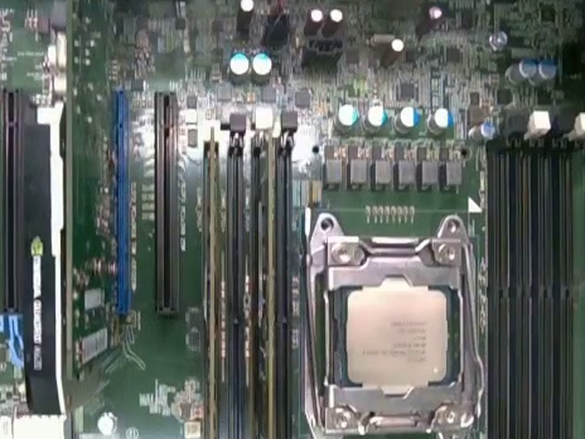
Give me the width of the silver processor socket at (391, 334), please. Round it. -> About 4 cm.
The silver processor socket at (391, 334) is how far from the camera? Round it. -> About 21 cm.
